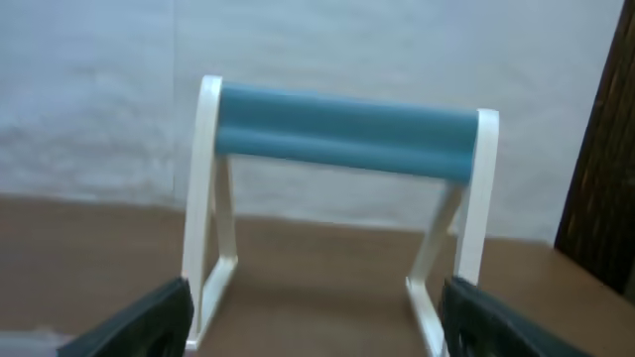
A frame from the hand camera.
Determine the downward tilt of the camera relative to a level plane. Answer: 19°.
